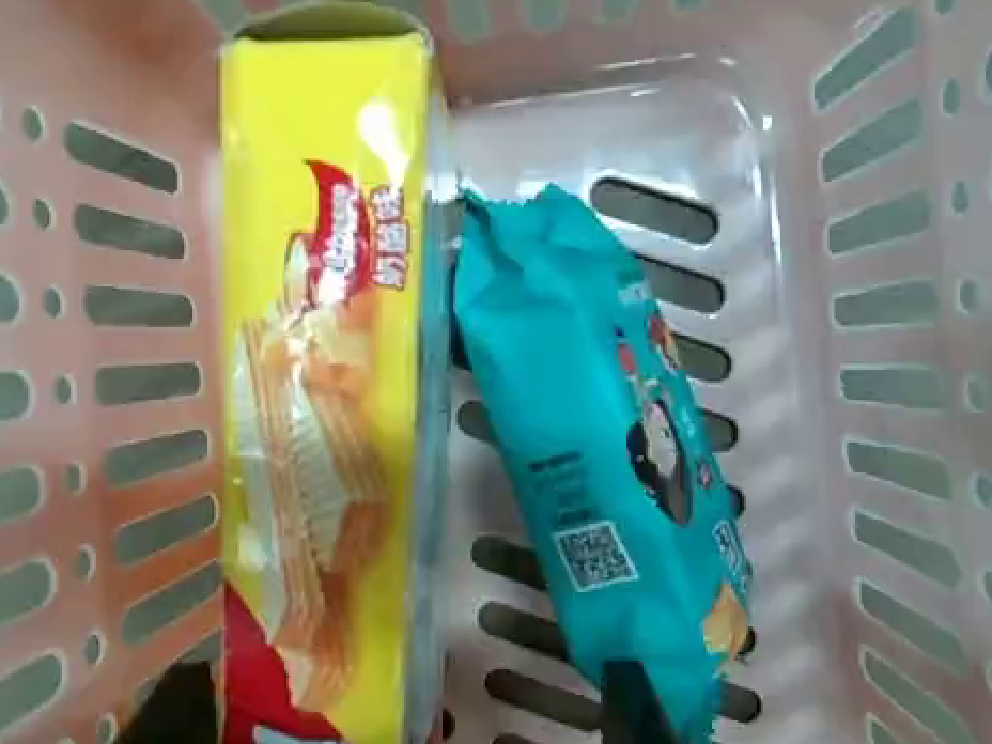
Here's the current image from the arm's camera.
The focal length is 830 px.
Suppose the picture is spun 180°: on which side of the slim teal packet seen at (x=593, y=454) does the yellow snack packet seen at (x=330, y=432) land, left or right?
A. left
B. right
B
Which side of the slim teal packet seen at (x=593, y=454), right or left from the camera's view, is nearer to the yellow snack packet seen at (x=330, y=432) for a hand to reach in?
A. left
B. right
A
